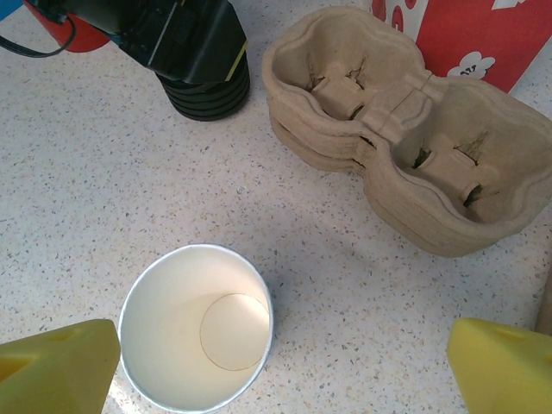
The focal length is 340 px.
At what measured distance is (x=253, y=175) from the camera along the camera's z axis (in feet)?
1.110

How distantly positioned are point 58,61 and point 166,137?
208mm

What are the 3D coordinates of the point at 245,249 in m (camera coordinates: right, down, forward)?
(-0.029, 0.036, 0.310)

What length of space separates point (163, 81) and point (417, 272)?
0.287 metres

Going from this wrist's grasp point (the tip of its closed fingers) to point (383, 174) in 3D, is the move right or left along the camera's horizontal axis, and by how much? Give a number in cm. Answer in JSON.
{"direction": "right", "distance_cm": 6.7}

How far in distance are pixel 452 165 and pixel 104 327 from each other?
9.85 inches

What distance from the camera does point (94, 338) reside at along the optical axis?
0.271ft

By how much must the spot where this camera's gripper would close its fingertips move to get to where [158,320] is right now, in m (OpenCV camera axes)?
(-0.078, 0.036, 0.123)

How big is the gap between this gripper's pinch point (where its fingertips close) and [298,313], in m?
0.199

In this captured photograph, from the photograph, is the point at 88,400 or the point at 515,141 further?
the point at 515,141

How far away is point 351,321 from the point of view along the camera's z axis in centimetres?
27.8

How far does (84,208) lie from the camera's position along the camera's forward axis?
34.5 cm

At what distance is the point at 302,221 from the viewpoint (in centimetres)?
31.5

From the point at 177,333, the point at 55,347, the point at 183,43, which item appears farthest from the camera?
the point at 177,333

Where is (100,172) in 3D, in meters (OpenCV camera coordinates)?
(-0.189, -0.041, 0.359)

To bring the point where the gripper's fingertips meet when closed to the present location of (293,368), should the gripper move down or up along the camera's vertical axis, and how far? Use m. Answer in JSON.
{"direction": "down", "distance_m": 0.092}

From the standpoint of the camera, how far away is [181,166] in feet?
1.153

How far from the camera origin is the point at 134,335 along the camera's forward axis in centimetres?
19.2

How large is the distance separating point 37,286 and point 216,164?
207 millimetres

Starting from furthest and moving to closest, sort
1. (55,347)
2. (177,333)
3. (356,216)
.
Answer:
(356,216) → (177,333) → (55,347)

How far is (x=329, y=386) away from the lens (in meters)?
0.261

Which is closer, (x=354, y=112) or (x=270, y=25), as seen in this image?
(x=354, y=112)

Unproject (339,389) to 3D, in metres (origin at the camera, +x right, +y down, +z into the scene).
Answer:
(0.048, 0.139, 0.260)

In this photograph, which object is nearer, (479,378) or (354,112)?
(479,378)

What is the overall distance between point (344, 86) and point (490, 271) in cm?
19.8

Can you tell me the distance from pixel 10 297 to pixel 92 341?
0.317 meters

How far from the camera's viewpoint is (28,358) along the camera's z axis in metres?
0.069
